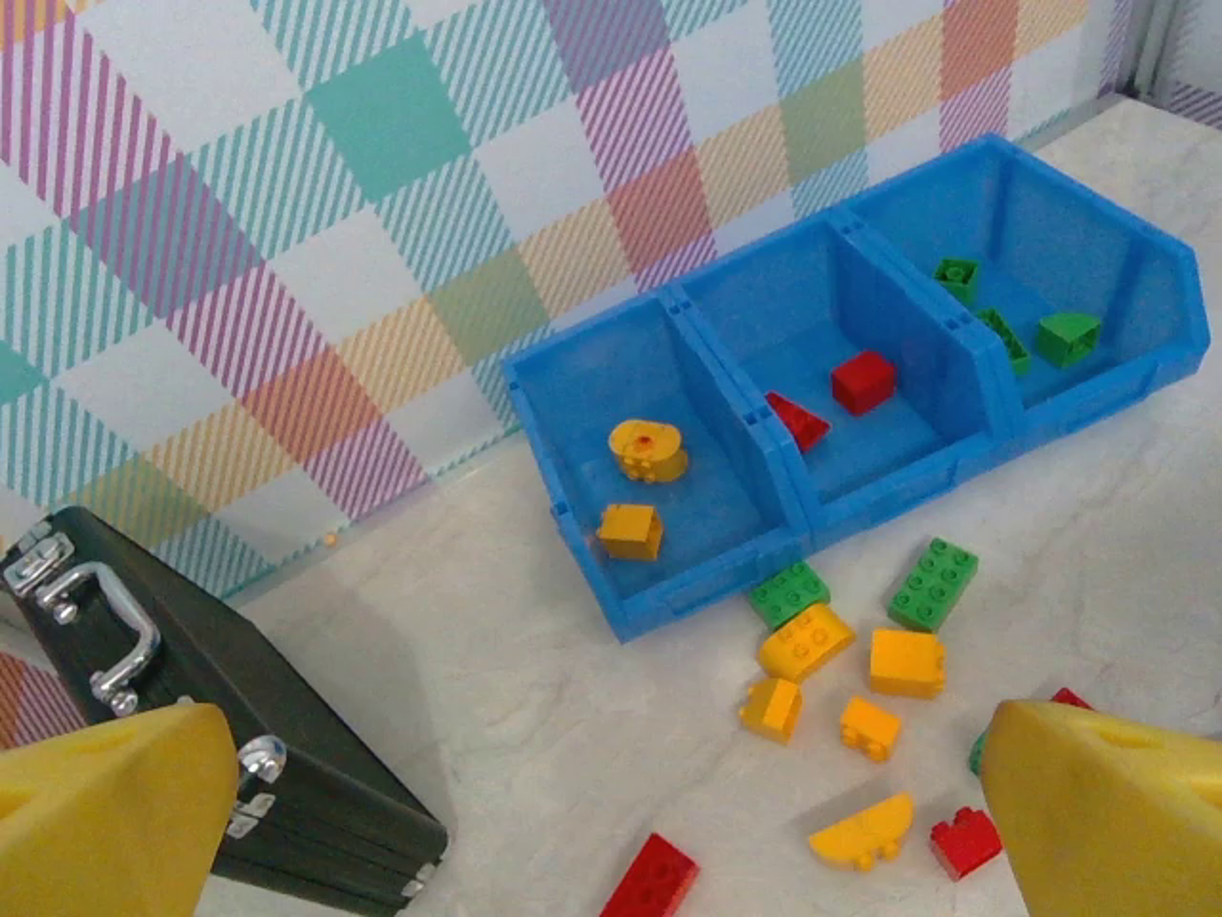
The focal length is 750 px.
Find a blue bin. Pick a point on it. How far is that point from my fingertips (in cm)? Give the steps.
Where the fingertips would meet: at (606, 744), depth ≈ 9.3 cm
Blue bin: at (837, 285), depth ≈ 64.9 cm
Ahead = object depth − fingertip depth = 64.9 − 9.3 = 55.6 cm
Right of the fingertips ≈ 20.5 cm
Down from the fingertips ≈ -18.7 cm
Distance = √(ahead² + right² + down²) = √(55.6² + 20.5² + (-18.7)²) = 62.1 cm
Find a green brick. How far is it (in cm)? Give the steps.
Pixel: (944, 572)
Edge pixels: (907, 627), (958, 548)
Size in the image = √((958 − 907)² + (627 − 548)²) = 94 px
True size ≈ 6.6 cm
Distance from the camera = focal length × true size ÷ size in the image = 750 × 6.6 ÷ 94 = 52.7 cm
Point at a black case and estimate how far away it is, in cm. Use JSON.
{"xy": [329, 830], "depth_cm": 39.1}
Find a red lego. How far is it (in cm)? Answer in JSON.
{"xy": [965, 845], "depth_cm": 40.2}
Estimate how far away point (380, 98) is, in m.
0.516
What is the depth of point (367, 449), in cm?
69.6
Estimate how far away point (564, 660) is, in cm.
56.9
